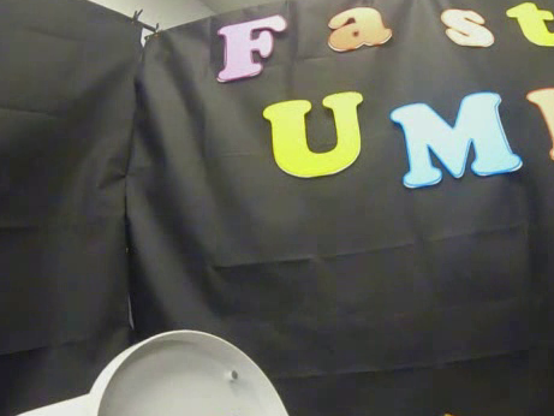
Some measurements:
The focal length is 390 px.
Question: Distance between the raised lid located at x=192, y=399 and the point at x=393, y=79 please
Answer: roughly 1.29 meters

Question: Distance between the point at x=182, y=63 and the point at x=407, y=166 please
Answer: roughly 1.02 meters

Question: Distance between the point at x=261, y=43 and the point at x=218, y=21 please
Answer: roughly 0.33 meters

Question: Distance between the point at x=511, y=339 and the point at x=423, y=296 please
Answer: roughly 0.30 meters

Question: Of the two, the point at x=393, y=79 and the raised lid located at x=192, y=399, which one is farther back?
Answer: the point at x=393, y=79

